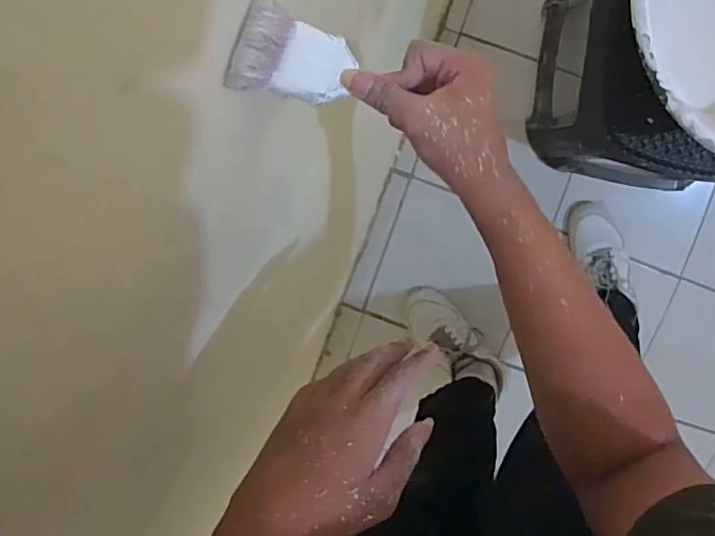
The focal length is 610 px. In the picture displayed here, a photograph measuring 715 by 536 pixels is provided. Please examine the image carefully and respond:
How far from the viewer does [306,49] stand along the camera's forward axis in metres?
0.376

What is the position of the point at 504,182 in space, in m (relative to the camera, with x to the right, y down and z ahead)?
(0.099, -0.057, 0.395)

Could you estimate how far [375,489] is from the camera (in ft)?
1.113

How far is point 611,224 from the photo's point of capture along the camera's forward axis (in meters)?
1.106

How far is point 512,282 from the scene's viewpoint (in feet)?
1.328

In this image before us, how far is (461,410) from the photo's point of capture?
3.383ft

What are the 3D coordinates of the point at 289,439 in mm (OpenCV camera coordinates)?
(-41, 105, 360)

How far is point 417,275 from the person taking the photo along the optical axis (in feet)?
4.038

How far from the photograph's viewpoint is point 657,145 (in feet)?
2.242

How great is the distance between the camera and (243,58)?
0.346 m

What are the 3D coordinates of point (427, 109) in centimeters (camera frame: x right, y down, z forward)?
(4.5, -10.2, 38.0)

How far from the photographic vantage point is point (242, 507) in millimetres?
328
